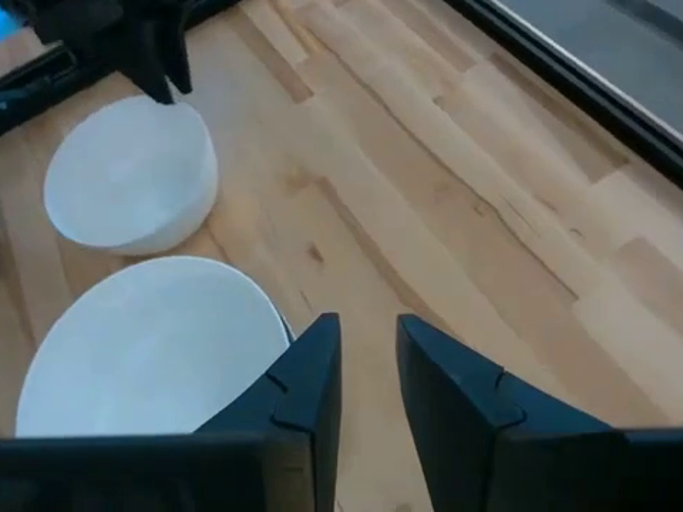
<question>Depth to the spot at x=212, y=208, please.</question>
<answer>44.0 cm</answer>
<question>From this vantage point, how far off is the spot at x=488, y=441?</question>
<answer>6.3 cm</answer>
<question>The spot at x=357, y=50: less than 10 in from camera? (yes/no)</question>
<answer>no</answer>
